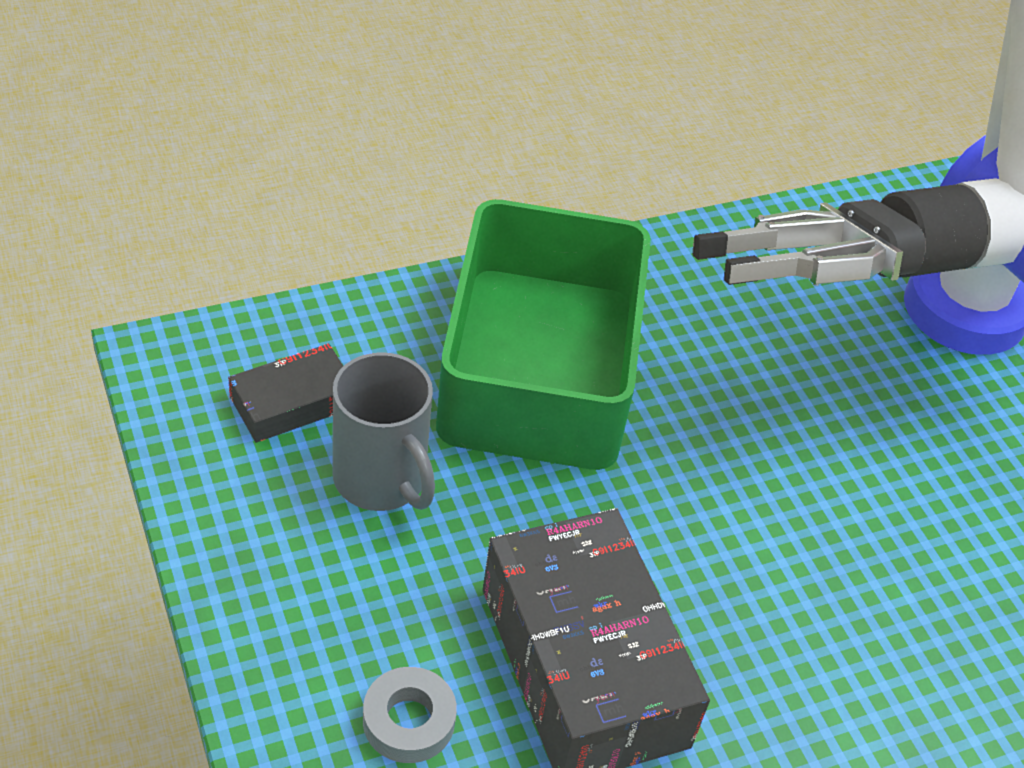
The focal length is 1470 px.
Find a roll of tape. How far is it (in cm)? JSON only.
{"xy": [398, 736], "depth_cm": 100.6}
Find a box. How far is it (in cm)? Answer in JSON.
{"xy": [286, 392], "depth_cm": 118.9}
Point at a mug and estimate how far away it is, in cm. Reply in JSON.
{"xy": [382, 450], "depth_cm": 109.7}
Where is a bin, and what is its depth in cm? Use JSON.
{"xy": [545, 332], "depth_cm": 129.4}
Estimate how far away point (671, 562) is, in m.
1.147
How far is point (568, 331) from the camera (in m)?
1.298
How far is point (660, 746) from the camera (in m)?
1.019
